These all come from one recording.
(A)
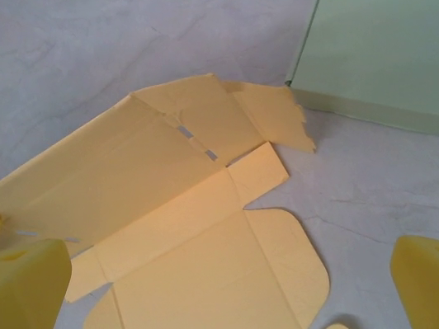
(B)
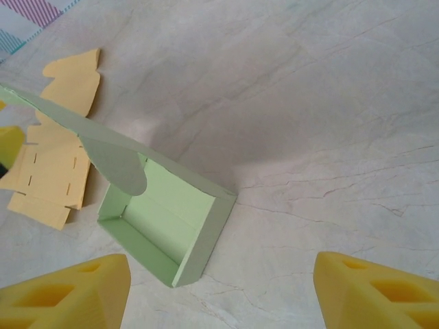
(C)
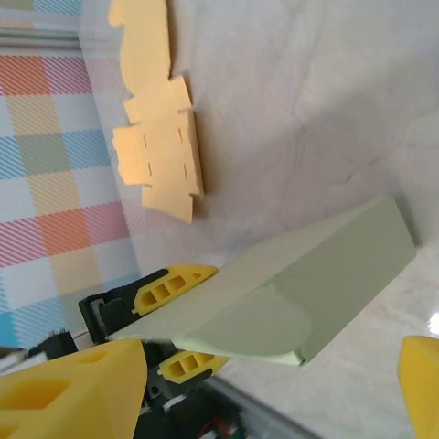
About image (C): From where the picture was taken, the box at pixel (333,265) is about 6.5 in away.
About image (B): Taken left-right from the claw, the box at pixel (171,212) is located 2.2 in to the left.
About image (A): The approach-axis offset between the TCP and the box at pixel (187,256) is 5.4 in.
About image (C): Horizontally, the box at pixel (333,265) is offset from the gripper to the right.
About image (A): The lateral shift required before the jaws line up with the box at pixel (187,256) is 1.3 in to the left.
